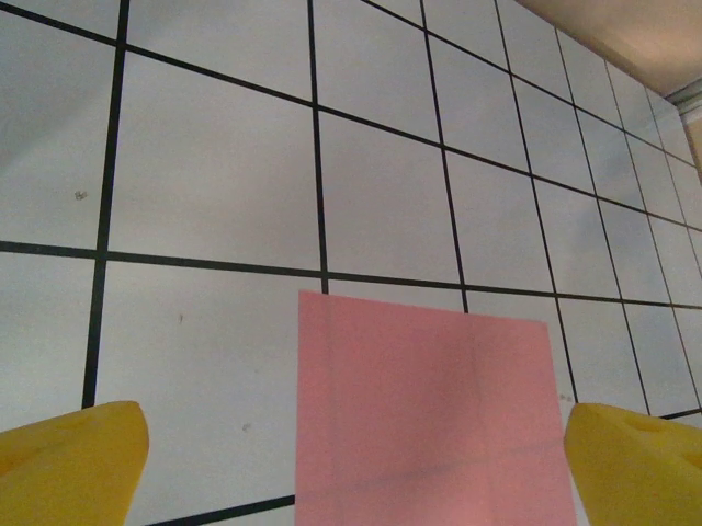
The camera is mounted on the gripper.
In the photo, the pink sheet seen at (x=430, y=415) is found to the right of the gripper.
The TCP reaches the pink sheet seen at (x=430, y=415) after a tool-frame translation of 1.6 inches to the right, 4.1 inches down and 4.1 inches forward.
